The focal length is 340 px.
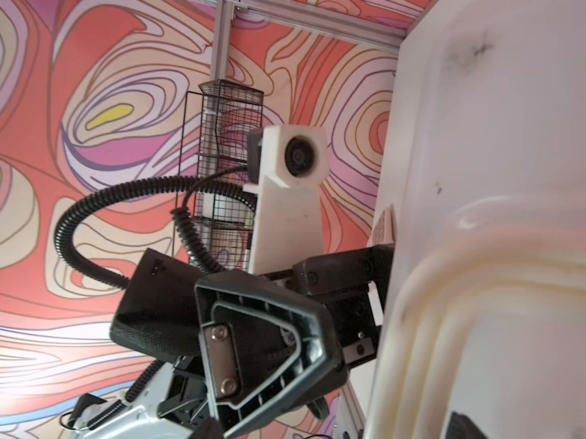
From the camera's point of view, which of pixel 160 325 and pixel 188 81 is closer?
pixel 160 325

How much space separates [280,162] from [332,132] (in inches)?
24.62

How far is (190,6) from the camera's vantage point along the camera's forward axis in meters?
0.752

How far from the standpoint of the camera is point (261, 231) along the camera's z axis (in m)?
0.199

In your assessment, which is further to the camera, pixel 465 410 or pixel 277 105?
pixel 277 105

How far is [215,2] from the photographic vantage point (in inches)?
29.37

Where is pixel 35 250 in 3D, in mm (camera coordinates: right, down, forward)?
(-533, 64, 772)

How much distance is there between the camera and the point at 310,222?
214mm

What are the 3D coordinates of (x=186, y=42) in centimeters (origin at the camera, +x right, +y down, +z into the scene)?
(-21.4, -34.3, 75.7)

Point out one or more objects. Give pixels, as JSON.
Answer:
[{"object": "glossy white plastic handle", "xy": [419, 359]}]

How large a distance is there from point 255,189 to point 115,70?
0.697 meters

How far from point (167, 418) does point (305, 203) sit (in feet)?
0.684

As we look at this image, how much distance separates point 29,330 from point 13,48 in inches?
21.26

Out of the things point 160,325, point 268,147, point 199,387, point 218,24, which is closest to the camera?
point 268,147

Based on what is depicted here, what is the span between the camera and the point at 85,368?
792mm

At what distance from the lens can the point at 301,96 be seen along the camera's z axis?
2.547 feet

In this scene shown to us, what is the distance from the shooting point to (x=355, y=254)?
0.203m

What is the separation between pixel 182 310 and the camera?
0.745 feet
